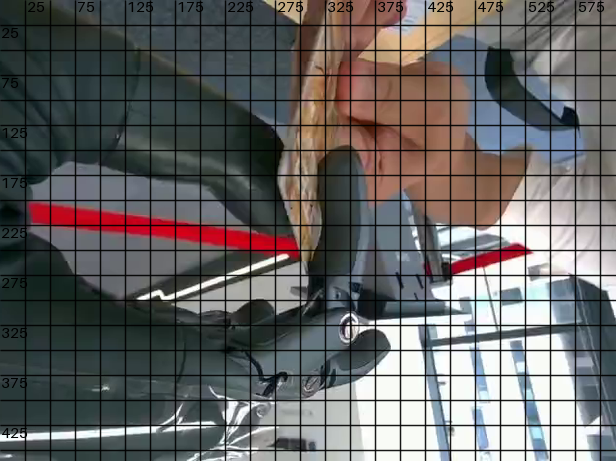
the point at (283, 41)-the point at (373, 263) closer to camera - The point at (373, 263).
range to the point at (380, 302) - 1069mm.
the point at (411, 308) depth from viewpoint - 1088mm.
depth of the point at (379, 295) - 1105mm.
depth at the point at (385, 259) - 1144mm.
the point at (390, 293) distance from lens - 1107mm.
